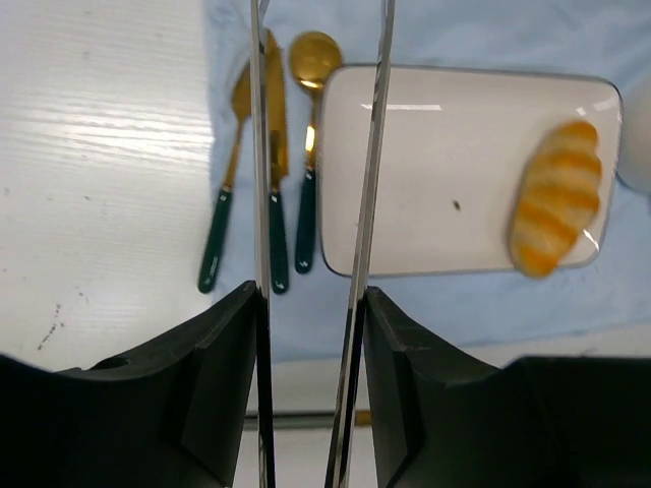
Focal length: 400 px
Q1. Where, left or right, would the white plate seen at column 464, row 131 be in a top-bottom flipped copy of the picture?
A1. Right

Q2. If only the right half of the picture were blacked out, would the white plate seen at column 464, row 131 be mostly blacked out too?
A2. Yes

